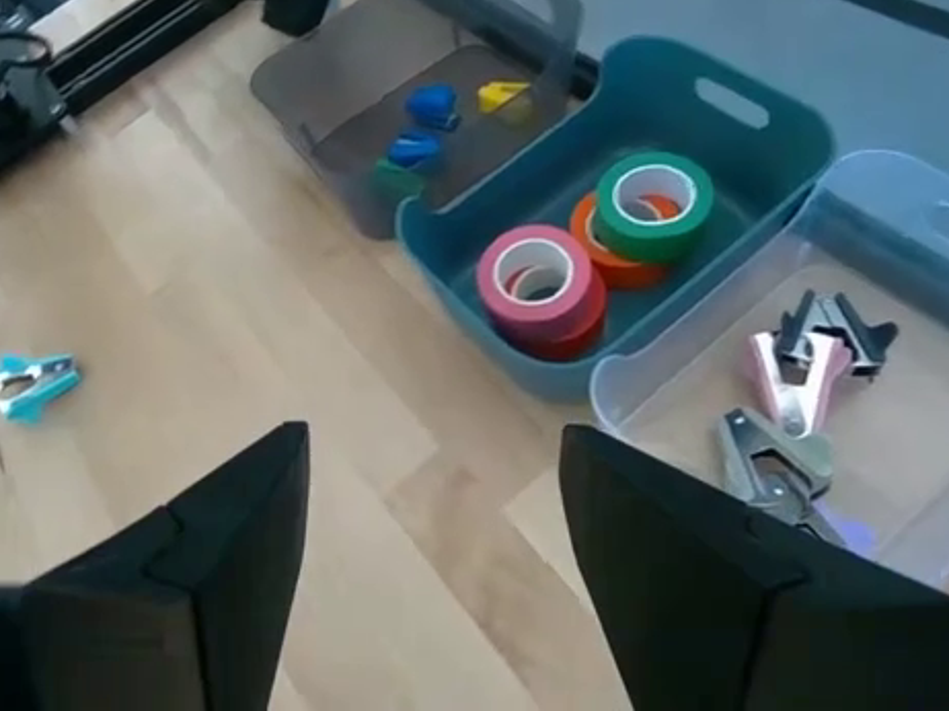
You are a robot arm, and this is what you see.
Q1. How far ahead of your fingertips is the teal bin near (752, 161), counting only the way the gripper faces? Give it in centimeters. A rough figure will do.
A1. 30

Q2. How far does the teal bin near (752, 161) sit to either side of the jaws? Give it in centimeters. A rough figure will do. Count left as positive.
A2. -20

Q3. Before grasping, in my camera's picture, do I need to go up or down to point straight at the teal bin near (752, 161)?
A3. up

